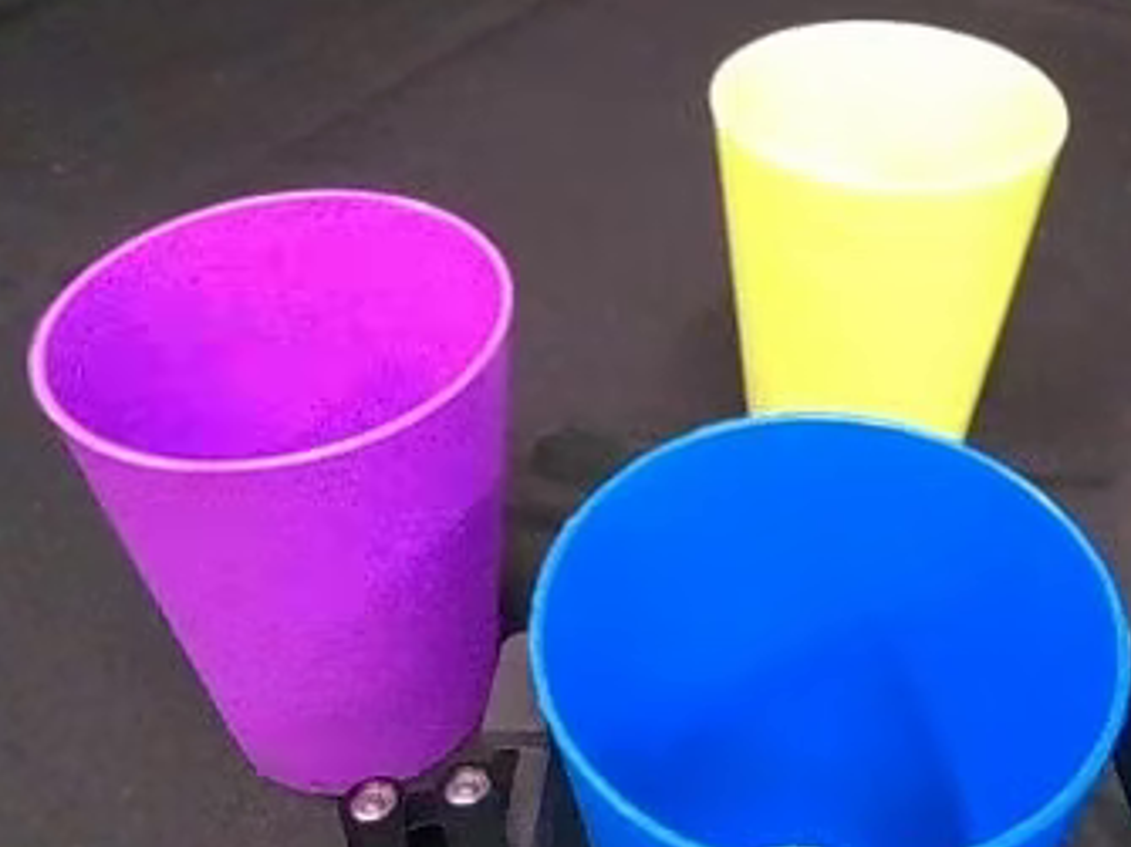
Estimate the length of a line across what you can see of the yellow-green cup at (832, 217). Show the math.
Real span ≈ 5.4 cm
Edges: (724, 206), (1030, 239)
Span in pixels = sqrt((1030 - 724)^2 + (239 - 206)^2) = 308 px
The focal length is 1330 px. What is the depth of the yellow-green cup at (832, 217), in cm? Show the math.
Depth = focal length * real span / span in pixels = 1330 * 5.4 / 308 = 23.3 cm
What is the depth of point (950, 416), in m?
0.257
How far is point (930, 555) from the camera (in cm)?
17.4
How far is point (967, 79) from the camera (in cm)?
26.0
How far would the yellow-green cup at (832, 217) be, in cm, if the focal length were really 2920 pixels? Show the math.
Depth = focal length * real span / span in pixels = 2920 * 5.4 / 308 = 51.2 cm
